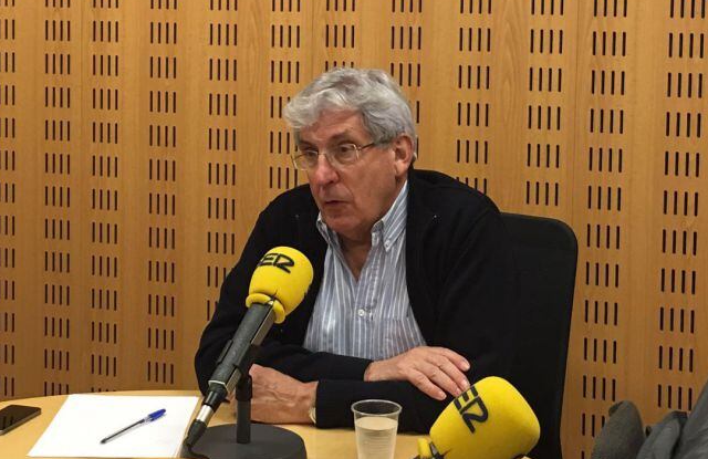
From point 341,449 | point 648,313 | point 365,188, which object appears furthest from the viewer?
point 648,313

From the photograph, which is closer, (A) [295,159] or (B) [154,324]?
(A) [295,159]

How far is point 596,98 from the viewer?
3347mm

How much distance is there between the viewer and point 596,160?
337 centimetres

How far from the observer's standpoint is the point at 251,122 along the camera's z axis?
3642 millimetres

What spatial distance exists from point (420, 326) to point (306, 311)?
0.29 metres

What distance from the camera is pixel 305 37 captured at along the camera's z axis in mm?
3573

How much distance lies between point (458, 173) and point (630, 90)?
0.62 meters

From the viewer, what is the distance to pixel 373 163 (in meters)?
2.55

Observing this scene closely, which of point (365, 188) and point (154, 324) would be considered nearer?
point (365, 188)

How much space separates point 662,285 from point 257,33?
1.62 m

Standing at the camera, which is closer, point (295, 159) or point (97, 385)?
point (295, 159)

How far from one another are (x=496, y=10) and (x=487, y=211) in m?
1.06

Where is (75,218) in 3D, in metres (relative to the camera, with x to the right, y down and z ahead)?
(-1.04, -0.04, 3.87)

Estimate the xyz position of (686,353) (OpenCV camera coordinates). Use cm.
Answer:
(107, 40, 334)

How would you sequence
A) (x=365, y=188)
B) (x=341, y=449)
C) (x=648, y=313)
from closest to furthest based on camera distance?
(x=341, y=449)
(x=365, y=188)
(x=648, y=313)

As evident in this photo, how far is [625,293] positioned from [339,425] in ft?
5.03

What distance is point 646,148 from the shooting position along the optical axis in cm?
331

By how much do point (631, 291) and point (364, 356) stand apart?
1194mm

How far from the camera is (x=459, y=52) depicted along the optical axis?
3.44 m

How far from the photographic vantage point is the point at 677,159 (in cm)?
330

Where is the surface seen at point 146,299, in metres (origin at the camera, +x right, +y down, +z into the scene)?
(-0.76, 0.26, 3.82)

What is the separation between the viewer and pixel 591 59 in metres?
3.34
